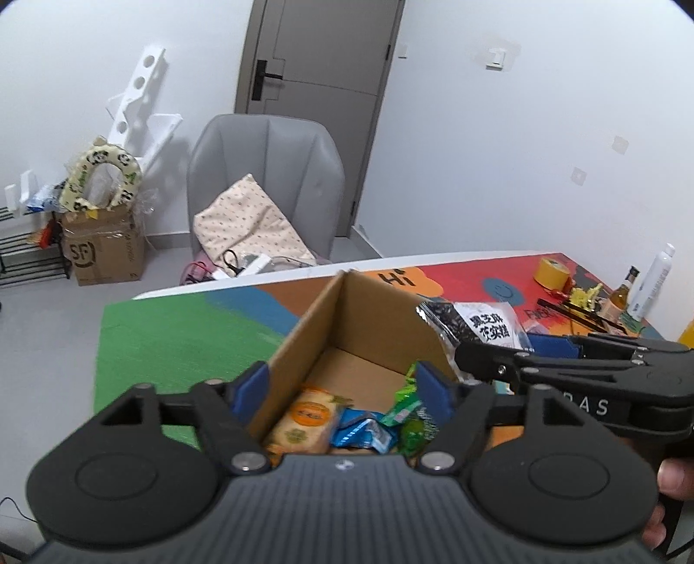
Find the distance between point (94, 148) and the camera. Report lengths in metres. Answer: 0.965 metres.
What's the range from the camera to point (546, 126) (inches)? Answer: 35.0 inches.
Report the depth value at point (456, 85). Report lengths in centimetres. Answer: 123.0 centimetres.
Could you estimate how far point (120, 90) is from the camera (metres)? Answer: 1.082 metres.
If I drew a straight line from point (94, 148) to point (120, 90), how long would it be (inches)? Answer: 16.0 inches.
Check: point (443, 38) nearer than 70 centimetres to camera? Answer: No.
